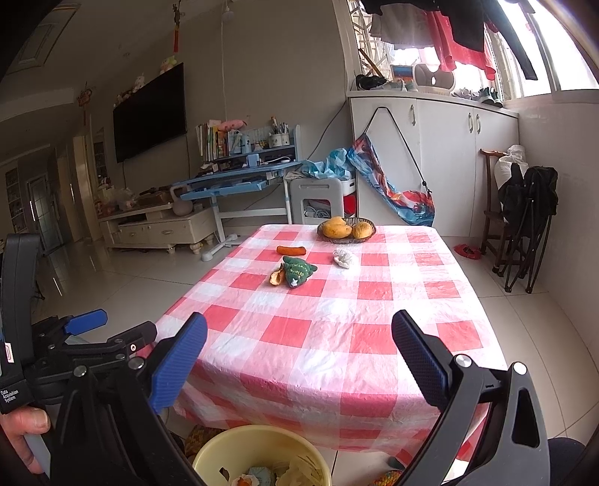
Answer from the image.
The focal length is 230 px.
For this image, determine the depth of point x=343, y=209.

Its depth is about 132.3 cm.

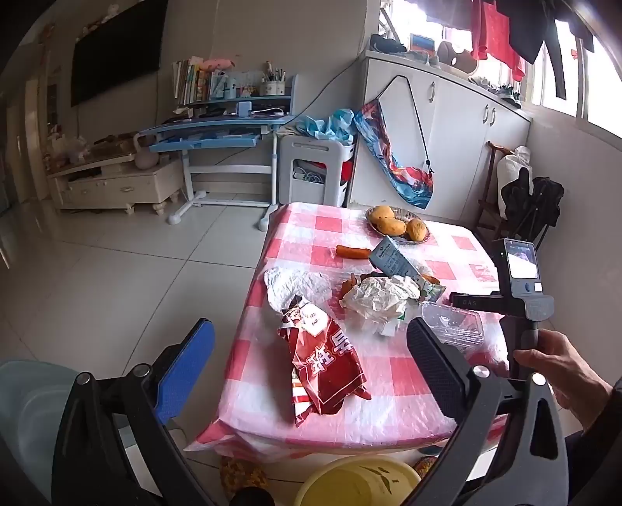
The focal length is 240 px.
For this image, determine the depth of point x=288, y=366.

Its depth is about 24.6 cm.

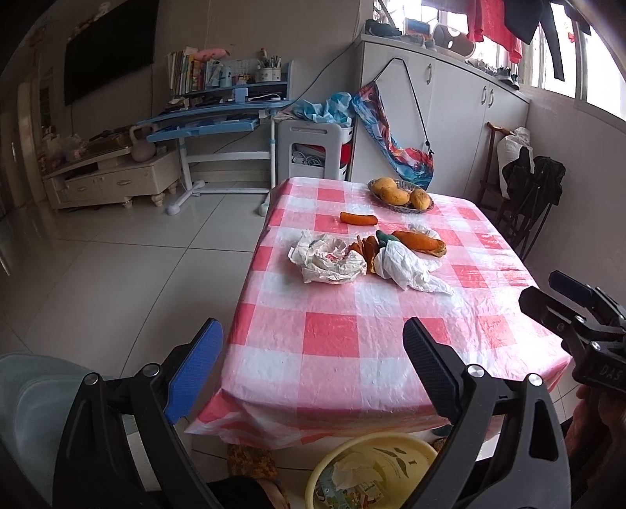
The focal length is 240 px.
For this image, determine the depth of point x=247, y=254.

Its depth is about 101.5 cm.

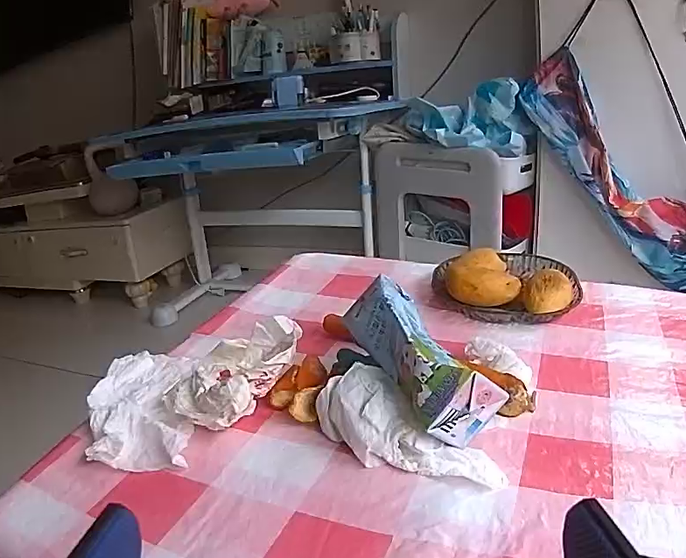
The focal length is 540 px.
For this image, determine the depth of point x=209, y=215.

Its depth is about 170.4 cm.

